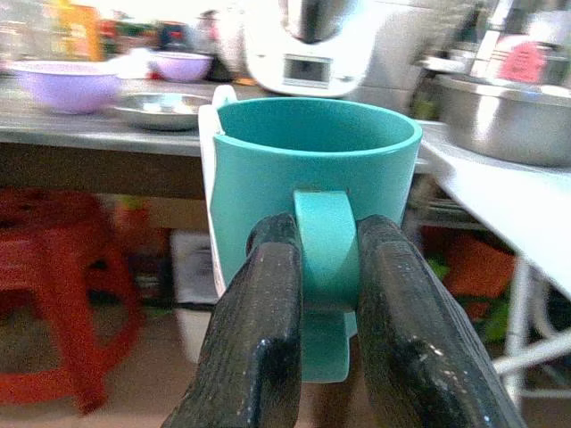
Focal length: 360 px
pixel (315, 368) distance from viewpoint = 3.8 inches
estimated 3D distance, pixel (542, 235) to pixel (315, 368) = 14.4 inches
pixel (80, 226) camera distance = 32.0 inches
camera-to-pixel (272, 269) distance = 2.7 inches
